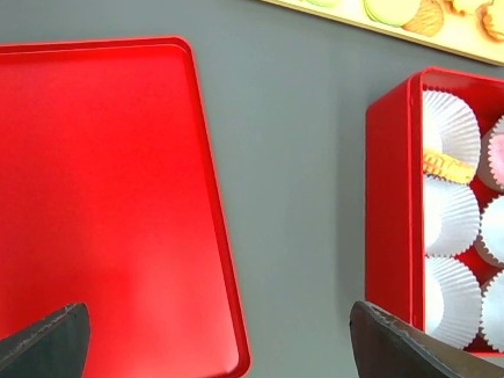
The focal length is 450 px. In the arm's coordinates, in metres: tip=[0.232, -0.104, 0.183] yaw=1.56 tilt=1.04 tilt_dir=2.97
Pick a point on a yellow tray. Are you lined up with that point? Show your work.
Yellow tray: pixel (462, 35)
Where the gripper would land, going straight down: (158, 318)
Offset right in the picture ≈ 0.262 m
Offset up in the picture ≈ 0.247 m
Picture right, in the arm's axes = (cos(yaw), sin(yaw)) = (cos(1.56), sin(1.56)) = (0.011, 1.000)
Picture up, in the arm's axes = (-sin(yaw), cos(yaw)) = (-1.000, 0.011)
Move = offset right × picture right + offset up × picture up = 0.262 × (0.011, 1.000) + 0.247 × (-1.000, 0.011) = (-0.244, 0.265) m
Target = tip + move = (0.232, -0.104) + (-0.244, 0.265) = (-0.012, 0.161) m
Distance to move = √((-0.244)² + 0.265²) = 0.360 m
Lined up (within 0.02 m)? 0.360 ≥ 0.02, so no
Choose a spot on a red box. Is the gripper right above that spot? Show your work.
Red box: pixel (396, 252)
Where the gripper would land, going straight down: (158, 318)
Offset right in the picture ≈ 0.164 m
Offset up in the picture ≈ 0.046 m
Picture right, in the arm's axes = (cos(yaw), sin(yaw)) = (cos(1.56), sin(1.56)) = (0.011, 1.000)
Picture up, in the arm's axes = (-sin(yaw), cos(yaw)) = (-1.000, 0.011)
Move = offset right × picture right + offset up × picture up = 0.164 × (0.011, 1.000) + 0.046 × (-1.000, 0.011) = (-0.044, 0.165) m
Target = tip + move = (0.232, -0.104) + (-0.044, 0.165) = (0.188, 0.061) m
Distance to move = √((-0.044)² + 0.165²) = 0.171 m
Lined up (within 0.02 m)? 0.171 ≥ 0.02, so no
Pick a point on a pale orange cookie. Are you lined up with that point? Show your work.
Pale orange cookie: pixel (426, 22)
Where the gripper would land, going straight down: (158, 318)
Offset right in the picture ≈ 0.221 m
Offset up in the picture ≈ 0.248 m
Picture right, in the arm's axes = (cos(yaw), sin(yaw)) = (cos(1.56), sin(1.56)) = (0.011, 1.000)
Picture up, in the arm's axes = (-sin(yaw), cos(yaw)) = (-1.000, 0.011)
Move = offset right × picture right + offset up × picture up = 0.221 × (0.011, 1.000) + 0.248 × (-1.000, 0.011) = (-0.246, 0.224) m
Target = tip + move = (0.232, -0.104) + (-0.246, 0.224) = (-0.014, 0.120) m
Distance to move = √((-0.246)² + 0.224²) = 0.333 m
Lined up (within 0.02 m)? 0.333 ≥ 0.02, so no
